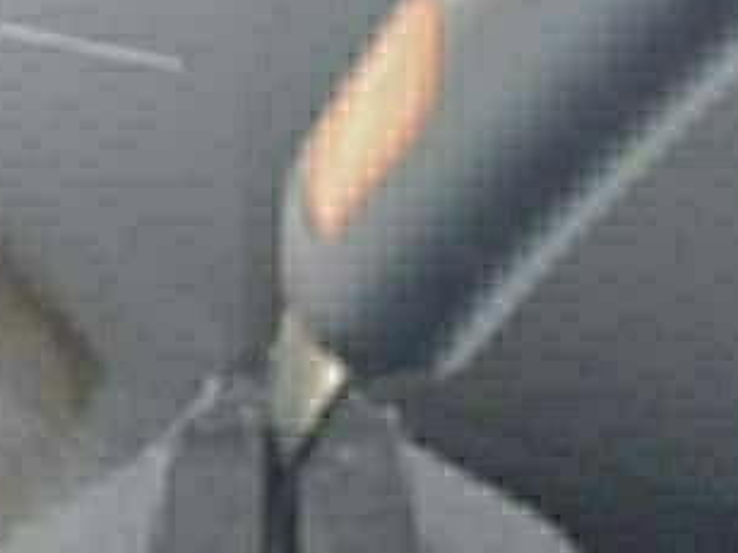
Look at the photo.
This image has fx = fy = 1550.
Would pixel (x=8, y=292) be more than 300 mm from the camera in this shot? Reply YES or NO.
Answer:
YES
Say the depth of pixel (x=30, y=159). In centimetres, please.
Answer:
51.6 cm
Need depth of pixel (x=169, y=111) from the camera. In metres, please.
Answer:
0.504 m
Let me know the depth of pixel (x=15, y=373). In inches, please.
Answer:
18.4 in
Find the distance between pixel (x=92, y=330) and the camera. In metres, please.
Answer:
0.466 m
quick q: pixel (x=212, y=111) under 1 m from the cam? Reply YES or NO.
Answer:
YES
